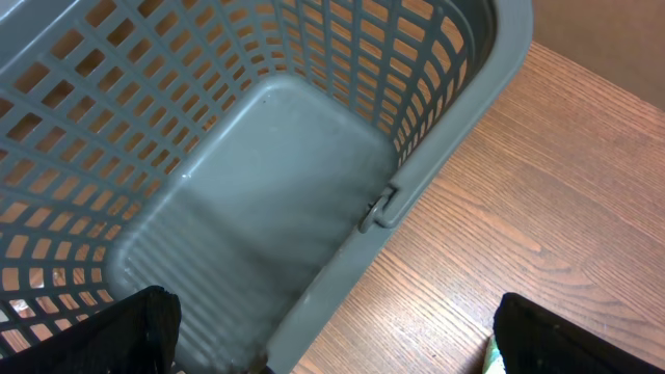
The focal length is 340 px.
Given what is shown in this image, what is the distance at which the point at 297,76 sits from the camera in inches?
17.89

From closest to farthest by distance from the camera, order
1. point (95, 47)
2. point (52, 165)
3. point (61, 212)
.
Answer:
point (95, 47), point (52, 165), point (61, 212)

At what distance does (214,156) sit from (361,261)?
34.4cm

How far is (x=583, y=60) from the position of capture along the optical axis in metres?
0.473

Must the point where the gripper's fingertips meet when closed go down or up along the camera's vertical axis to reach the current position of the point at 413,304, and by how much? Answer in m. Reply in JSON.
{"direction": "down", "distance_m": 0.107}

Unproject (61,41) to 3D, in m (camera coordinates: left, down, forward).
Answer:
(0.203, -0.110, 0.250)

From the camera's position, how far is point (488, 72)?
0.175 meters

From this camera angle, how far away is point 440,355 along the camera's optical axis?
389 millimetres

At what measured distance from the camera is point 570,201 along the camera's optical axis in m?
0.424

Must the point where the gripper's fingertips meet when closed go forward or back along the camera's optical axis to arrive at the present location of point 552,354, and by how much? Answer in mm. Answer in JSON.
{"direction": "back", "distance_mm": 23}

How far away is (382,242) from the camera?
16.3cm

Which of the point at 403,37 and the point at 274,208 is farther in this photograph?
the point at 274,208

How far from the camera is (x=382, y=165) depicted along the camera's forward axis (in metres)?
0.430

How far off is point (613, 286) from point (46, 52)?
0.594 m

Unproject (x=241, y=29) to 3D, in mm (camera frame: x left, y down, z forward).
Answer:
(106, -182, 387)

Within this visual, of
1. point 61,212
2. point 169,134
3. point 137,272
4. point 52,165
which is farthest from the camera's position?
point 137,272

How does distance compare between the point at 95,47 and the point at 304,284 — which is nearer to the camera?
the point at 95,47

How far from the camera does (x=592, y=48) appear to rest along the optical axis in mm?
453

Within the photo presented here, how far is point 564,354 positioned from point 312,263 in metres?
0.353

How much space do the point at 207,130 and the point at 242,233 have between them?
142 millimetres

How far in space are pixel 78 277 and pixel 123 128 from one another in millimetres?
187

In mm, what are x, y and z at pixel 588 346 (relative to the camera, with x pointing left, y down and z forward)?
(-49, 30, 64)

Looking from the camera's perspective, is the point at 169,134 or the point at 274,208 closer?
the point at 169,134

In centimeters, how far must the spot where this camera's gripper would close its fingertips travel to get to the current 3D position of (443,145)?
10.5

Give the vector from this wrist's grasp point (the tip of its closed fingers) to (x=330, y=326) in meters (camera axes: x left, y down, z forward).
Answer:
(0.002, 0.134, 0.312)

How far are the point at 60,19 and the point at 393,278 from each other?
15.52 inches

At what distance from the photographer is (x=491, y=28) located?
18.9cm
